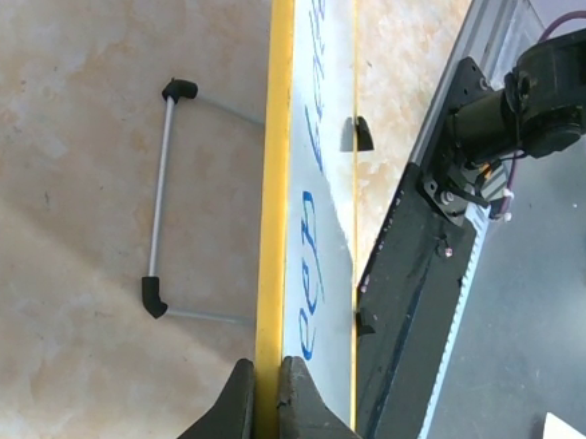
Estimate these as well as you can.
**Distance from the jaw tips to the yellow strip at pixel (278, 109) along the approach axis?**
Close to 5.7 cm.

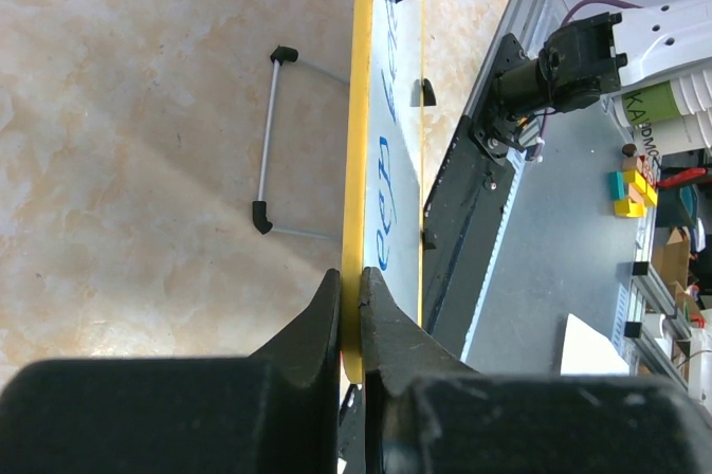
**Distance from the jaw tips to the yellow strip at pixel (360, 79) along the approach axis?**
Close to 5.5 cm.

